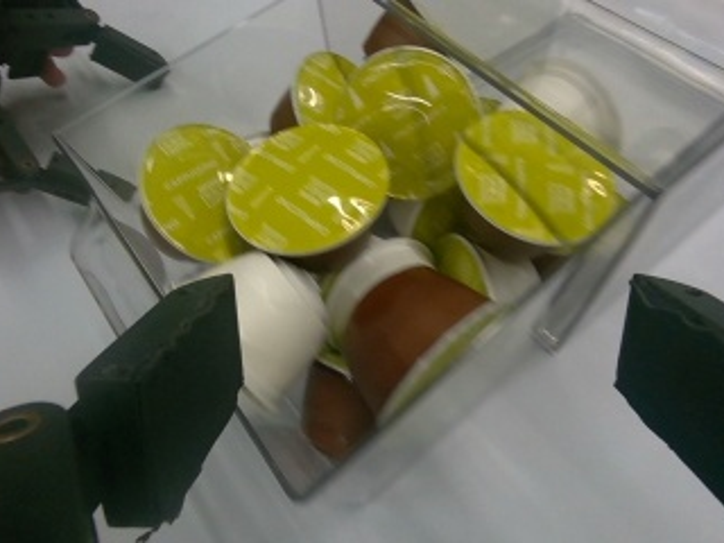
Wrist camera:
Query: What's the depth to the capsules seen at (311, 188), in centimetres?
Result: 16 cm
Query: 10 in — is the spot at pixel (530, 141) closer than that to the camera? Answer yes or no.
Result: yes
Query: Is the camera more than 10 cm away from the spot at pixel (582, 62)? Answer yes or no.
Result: yes
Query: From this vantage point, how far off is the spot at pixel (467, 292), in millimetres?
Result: 127 mm
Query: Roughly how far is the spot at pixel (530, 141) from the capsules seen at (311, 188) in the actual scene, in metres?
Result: 0.07 m
